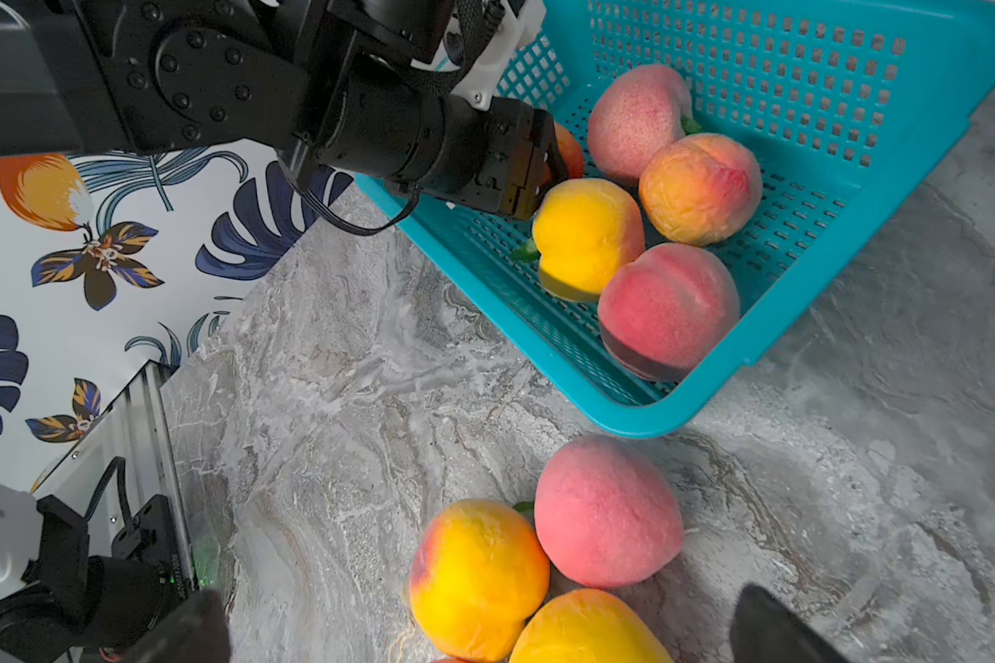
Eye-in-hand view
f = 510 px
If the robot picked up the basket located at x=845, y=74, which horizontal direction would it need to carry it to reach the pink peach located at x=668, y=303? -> left
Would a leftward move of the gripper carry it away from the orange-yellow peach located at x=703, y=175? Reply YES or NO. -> YES
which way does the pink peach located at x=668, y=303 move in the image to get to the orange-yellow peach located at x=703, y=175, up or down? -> up
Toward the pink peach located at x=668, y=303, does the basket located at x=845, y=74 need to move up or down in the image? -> down
